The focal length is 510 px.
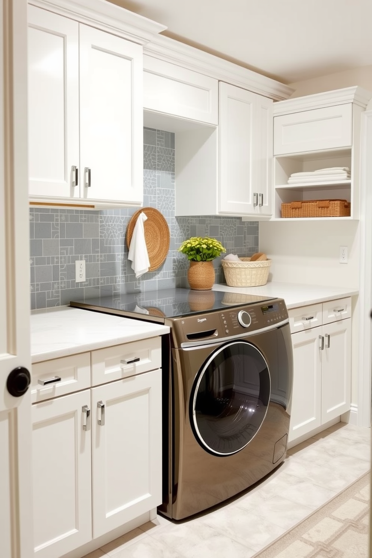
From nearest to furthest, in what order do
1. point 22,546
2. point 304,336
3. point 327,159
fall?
point 22,546
point 304,336
point 327,159

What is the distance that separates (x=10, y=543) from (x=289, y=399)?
5.88 ft

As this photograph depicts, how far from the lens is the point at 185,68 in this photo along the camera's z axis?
2818 mm

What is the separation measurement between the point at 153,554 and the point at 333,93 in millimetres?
2750

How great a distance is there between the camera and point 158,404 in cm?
218

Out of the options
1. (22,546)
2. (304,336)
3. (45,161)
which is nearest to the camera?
(22,546)

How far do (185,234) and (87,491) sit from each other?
1.84 metres

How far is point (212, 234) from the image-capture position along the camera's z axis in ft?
11.7

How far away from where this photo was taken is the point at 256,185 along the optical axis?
3.36m

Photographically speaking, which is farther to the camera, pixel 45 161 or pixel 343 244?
pixel 343 244

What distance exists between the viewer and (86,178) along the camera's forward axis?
2.26m

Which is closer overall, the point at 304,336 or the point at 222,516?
the point at 222,516

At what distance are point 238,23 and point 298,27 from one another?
34cm

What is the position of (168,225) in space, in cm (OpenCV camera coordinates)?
(-11, -34, 323)

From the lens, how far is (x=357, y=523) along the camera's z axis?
2.29 meters

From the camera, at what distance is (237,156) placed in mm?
3197

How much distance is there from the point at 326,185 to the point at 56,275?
181 centimetres

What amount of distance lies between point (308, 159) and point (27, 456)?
9.77 feet

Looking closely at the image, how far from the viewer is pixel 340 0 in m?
2.41

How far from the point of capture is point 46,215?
2553 mm

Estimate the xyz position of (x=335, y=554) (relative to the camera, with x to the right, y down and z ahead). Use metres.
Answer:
(0.61, 1.13, 2.08)

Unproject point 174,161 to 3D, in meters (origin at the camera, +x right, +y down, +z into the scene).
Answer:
(-0.07, -0.75, 3.26)

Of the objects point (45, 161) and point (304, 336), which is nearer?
point (45, 161)
